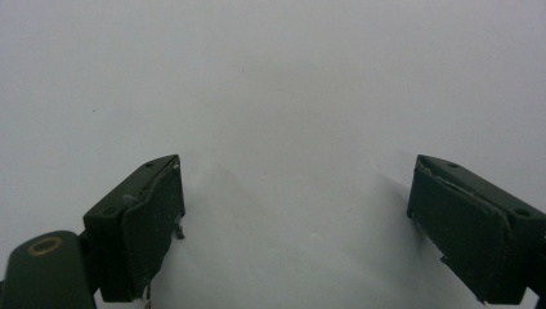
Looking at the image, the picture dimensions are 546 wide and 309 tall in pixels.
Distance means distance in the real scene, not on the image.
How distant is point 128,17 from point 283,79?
102 millimetres

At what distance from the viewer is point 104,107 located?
13.9 centimetres

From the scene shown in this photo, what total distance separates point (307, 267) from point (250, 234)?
2.7cm

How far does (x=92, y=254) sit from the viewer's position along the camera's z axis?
0.204 ft

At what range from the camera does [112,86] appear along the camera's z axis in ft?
0.462

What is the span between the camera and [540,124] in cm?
14.6

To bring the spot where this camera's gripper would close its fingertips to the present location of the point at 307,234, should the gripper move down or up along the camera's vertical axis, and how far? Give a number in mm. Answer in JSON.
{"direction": "down", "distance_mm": 28}

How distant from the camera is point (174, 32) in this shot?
0.524 ft

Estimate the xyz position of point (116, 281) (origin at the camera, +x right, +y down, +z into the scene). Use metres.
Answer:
(-0.037, 0.030, 0.065)

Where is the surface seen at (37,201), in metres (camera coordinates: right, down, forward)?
(-0.101, 0.020, 0.119)

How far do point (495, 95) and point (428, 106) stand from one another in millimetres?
42

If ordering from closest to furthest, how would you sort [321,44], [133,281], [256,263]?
[133,281] < [256,263] < [321,44]

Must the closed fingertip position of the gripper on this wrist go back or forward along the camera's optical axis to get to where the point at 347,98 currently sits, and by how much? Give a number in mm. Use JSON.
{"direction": "forward", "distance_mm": 31}

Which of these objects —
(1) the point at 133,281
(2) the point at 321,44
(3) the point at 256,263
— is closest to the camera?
(1) the point at 133,281

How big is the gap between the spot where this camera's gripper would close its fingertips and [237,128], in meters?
0.038

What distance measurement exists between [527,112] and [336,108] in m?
0.104

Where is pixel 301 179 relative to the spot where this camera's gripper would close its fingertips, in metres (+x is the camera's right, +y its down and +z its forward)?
(0.005, 0.005, 0.016)

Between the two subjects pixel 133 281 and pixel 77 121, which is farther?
pixel 77 121

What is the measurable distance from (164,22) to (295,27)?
7.7 cm

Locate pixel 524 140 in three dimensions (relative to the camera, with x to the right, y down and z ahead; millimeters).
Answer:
(128, -7, 141)

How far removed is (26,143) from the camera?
12.7 centimetres

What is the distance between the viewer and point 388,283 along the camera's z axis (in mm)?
114

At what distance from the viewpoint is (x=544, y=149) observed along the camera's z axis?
0.140 metres

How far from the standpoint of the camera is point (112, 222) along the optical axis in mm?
62

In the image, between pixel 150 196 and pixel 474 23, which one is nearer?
pixel 150 196

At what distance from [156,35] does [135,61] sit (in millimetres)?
21
